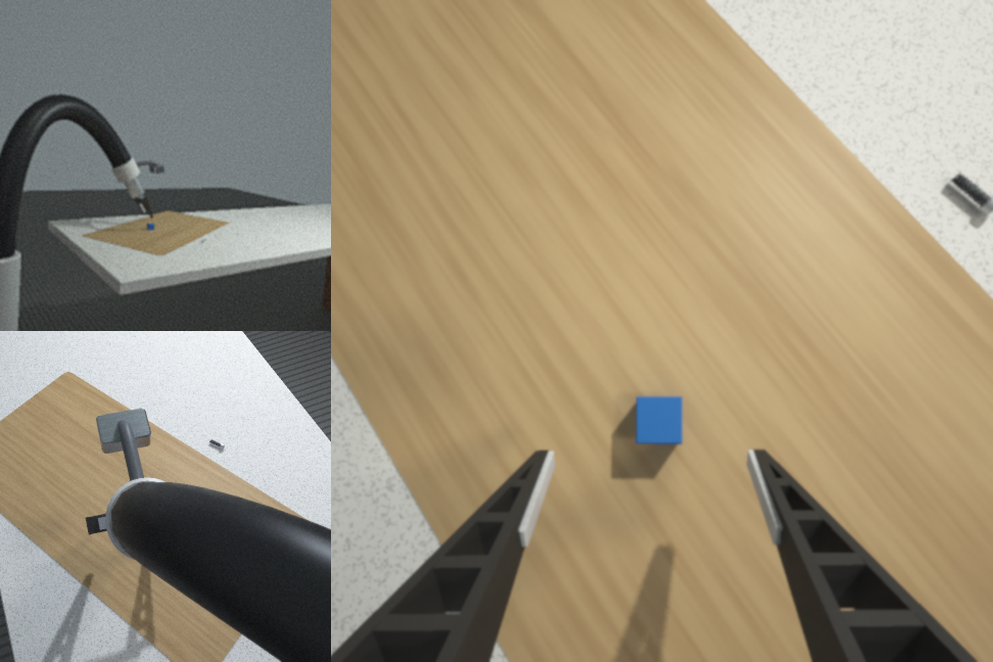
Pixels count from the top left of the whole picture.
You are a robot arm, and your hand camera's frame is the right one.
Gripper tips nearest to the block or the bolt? Looks like the block.
